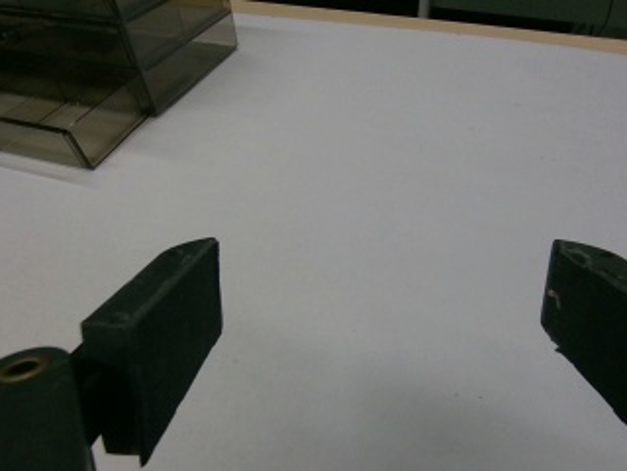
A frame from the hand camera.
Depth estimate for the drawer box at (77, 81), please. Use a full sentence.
From the viewpoint of this photo, the drawer box at (77, 81) is 34.0 centimeters away.
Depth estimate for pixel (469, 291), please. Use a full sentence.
From the viewpoint of this photo, pixel (469, 291) is 20.1 centimeters away.
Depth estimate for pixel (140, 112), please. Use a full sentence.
From the viewpoint of this photo, pixel (140, 112) is 32.8 centimeters away.
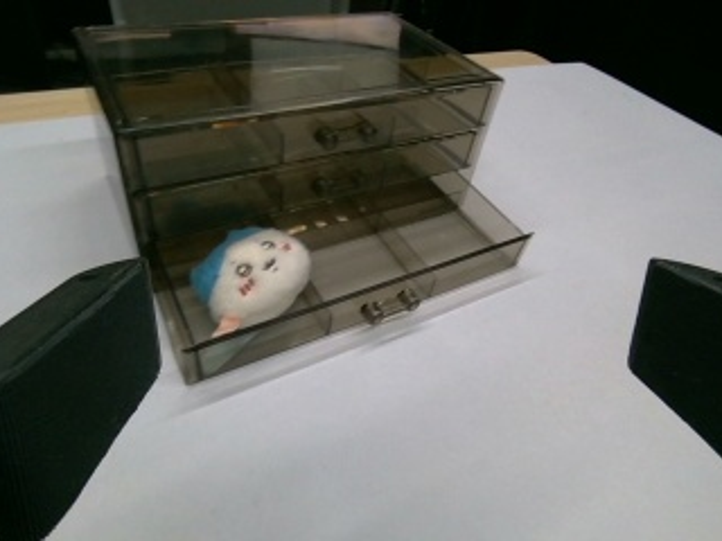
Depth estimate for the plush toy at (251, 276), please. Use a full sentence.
From the viewpoint of this photo, the plush toy at (251, 276) is 25.0 centimeters away.
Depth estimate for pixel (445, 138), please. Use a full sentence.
From the viewpoint of this photo, pixel (445, 138) is 31.9 centimeters away.
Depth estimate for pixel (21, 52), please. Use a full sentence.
From the viewpoint of this photo, pixel (21, 52) is 134.6 centimeters away.
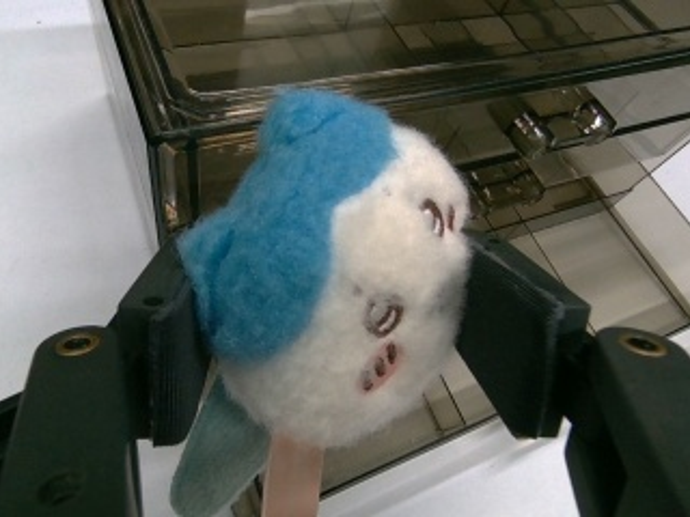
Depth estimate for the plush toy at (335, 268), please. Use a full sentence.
From the viewpoint of this photo, the plush toy at (335, 268) is 7.0 centimeters away.
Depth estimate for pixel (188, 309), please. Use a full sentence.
From the viewpoint of this photo, pixel (188, 309) is 7.3 centimeters away.
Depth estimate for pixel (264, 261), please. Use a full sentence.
From the viewpoint of this photo, pixel (264, 261) is 6.9 centimeters away.
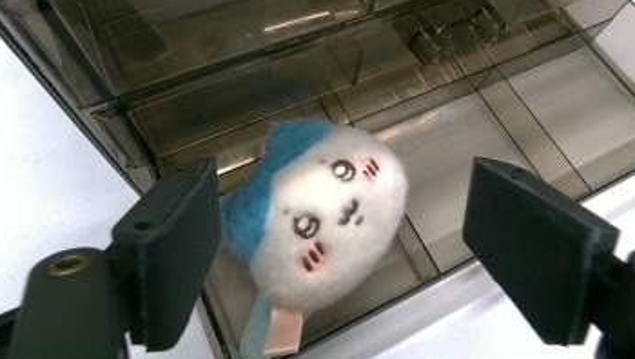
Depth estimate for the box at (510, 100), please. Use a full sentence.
From the viewpoint of this photo, the box at (510, 100) is 18.6 centimeters away.
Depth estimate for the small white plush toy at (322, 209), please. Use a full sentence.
From the viewpoint of this photo, the small white plush toy at (322, 209) is 11.7 centimeters away.
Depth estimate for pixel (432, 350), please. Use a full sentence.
From the viewpoint of this photo, pixel (432, 350) is 14.1 centimeters away.
